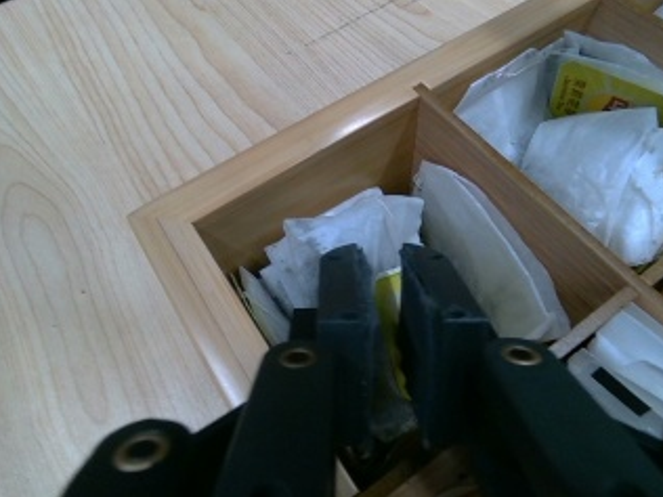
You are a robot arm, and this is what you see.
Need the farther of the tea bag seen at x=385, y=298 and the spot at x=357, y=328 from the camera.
tea bag seen at x=385, y=298
